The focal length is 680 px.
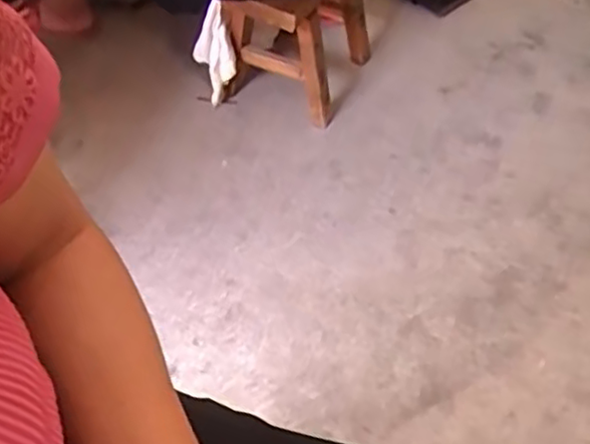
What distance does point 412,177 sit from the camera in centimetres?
140.5

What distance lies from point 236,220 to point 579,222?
2.286ft

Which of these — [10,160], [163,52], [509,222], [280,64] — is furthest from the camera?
[163,52]

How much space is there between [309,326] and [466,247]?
347mm

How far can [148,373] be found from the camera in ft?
1.192

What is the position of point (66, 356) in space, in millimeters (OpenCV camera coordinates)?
(-120, 71, 360)

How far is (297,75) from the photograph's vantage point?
151.5 centimetres

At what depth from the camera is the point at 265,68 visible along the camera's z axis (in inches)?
60.89

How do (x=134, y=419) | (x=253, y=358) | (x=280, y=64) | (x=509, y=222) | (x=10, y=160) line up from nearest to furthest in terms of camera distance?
(x=10, y=160) < (x=134, y=419) < (x=253, y=358) < (x=509, y=222) < (x=280, y=64)

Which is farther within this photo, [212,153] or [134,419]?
[212,153]

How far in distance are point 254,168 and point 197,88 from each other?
0.987 feet

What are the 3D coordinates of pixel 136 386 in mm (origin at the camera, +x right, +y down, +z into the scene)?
(-83, 86, 357)

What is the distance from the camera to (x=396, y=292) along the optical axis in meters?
1.244

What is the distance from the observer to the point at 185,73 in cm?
168.3

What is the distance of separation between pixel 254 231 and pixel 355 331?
0.329 metres

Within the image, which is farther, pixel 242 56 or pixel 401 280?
pixel 242 56

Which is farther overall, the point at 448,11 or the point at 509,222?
the point at 448,11

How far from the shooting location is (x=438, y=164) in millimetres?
1441

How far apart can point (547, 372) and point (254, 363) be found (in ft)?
1.661

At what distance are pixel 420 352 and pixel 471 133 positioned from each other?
1.940ft

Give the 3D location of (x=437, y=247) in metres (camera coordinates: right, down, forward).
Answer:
(0.280, 0.051, 1.332)

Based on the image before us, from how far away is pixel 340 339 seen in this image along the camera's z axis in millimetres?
1195

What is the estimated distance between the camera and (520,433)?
1081 millimetres
